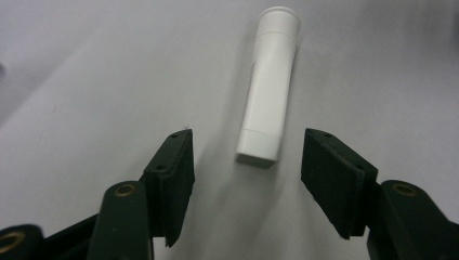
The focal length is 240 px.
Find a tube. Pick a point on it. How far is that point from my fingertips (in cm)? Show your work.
Where the fingertips would meet: pixel (249, 145), depth ≈ 11.4 cm
Tube: pixel (267, 92), depth ≈ 11.8 cm
Ahead = object depth − fingertip depth = 11.8 − 11.4 = 0.4 cm
Right of the fingertips ≈ 1.0 cm
Down from the fingertips ≈ -2.6 cm
Total distance = √(ahead² + right² + down²) = √(0.4² + 1.0² + (-2.6)²) = 2.8 cm
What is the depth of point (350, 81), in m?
0.151
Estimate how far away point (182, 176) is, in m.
0.078
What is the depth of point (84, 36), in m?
0.151
